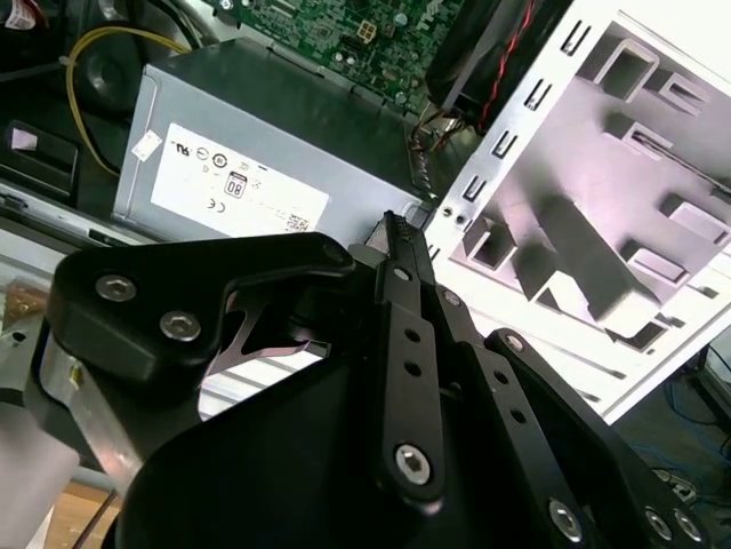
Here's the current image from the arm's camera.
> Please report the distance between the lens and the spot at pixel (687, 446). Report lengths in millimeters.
1756 mm
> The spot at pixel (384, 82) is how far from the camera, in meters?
0.318 m
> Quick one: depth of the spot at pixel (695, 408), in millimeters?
1637 mm
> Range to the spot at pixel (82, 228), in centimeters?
21.7 cm
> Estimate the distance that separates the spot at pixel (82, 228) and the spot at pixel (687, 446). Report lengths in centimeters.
220.1 cm
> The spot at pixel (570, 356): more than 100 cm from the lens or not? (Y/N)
N
